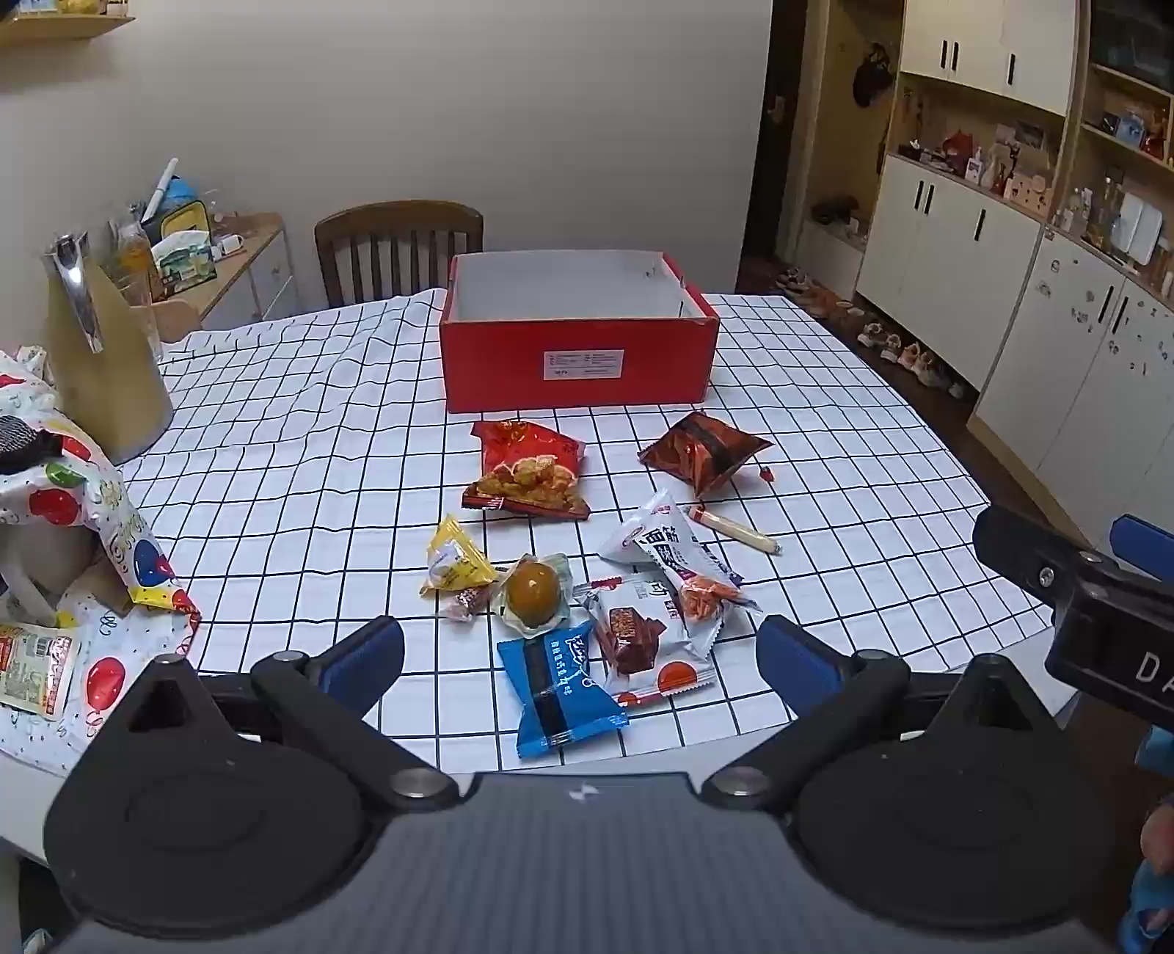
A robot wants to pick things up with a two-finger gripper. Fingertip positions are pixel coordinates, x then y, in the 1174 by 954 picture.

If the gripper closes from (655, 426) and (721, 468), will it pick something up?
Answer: No

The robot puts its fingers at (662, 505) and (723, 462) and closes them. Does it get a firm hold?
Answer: No

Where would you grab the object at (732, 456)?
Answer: [[653, 438], [727, 489]]

